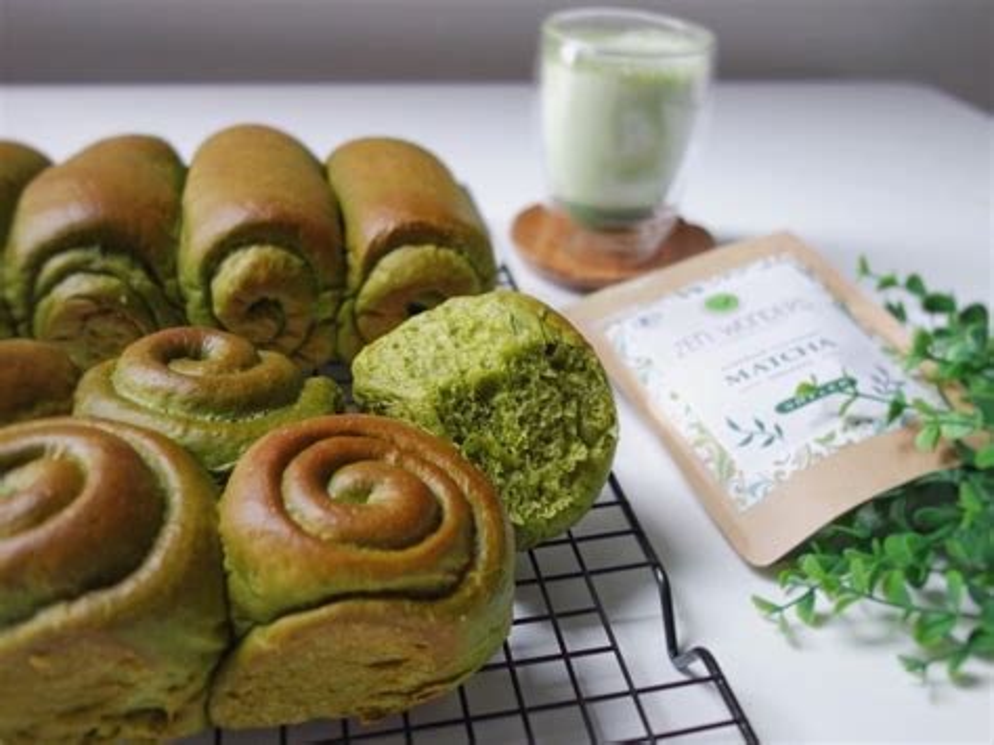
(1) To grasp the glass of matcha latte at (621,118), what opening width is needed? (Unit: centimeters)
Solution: 7.0 centimeters
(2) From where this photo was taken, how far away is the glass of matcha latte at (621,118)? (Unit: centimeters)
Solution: 67.1 centimeters
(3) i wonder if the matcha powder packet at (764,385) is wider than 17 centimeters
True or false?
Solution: false
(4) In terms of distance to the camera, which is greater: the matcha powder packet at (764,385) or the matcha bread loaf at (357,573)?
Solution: the matcha powder packet
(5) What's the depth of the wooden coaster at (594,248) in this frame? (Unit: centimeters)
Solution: 71.3 centimeters
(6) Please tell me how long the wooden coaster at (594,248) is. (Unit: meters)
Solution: 0.094 meters
